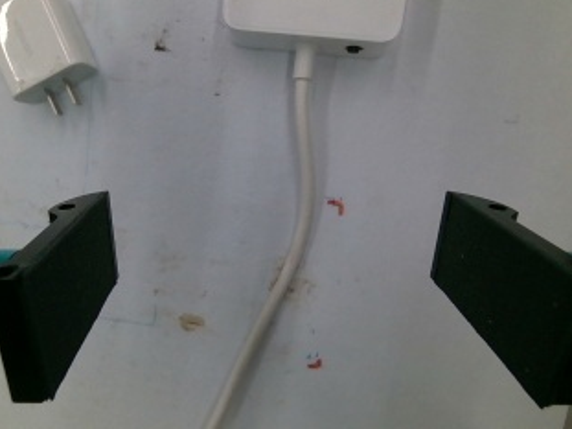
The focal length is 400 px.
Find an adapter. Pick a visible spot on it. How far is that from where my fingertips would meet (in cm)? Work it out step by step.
Where the fingertips would meet: pixel (273, 234), depth ≈ 11.4 cm
Adapter: pixel (34, 35), depth ≈ 21.1 cm
Forward = object depth - fingertip depth = 21.1 - 11.4 = 9.7 cm
Right of the fingertips ≈ -11.9 cm
Down from the fingertips ≈ -9.9 cm
Distance = sqrt(forward^2 + right^2 + down^2) = sqrt(9.7^2 + (-11.9)^2 + (-9.9)^2) = 18.3 cm
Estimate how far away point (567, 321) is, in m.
0.07
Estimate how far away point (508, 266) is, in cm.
8.1
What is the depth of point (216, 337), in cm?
24.6
